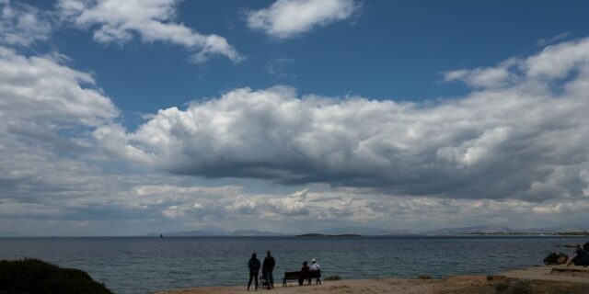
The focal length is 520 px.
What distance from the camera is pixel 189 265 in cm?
5697

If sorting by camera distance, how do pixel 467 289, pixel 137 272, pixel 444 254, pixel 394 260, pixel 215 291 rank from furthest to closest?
pixel 444 254 > pixel 394 260 > pixel 137 272 > pixel 215 291 > pixel 467 289

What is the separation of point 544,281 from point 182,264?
145 ft

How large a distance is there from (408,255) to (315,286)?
5051 centimetres

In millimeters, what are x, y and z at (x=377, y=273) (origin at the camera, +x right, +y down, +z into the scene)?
(6680, 10149, 41844)

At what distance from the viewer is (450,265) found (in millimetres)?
50438

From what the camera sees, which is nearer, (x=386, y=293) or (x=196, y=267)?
(x=386, y=293)

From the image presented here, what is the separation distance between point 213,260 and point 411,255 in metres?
27.7

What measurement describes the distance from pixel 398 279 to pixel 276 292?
9270mm

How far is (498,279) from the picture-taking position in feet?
78.3

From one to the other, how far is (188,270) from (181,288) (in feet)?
57.0

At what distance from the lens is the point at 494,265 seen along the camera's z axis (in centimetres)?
5153

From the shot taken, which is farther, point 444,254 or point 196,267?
point 444,254

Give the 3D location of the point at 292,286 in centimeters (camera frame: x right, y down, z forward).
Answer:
(-12, 722, 2700)

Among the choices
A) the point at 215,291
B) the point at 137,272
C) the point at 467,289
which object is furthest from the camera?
the point at 137,272

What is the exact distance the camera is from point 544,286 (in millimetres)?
20406

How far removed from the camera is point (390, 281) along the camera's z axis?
2800cm

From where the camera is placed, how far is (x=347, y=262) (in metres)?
58.0

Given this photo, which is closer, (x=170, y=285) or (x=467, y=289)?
(x=467, y=289)

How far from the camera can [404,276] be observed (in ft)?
129

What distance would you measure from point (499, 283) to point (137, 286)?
25.1m

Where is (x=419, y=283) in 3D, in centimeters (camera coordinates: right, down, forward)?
(635, 696, 2656)

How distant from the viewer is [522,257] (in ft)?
218
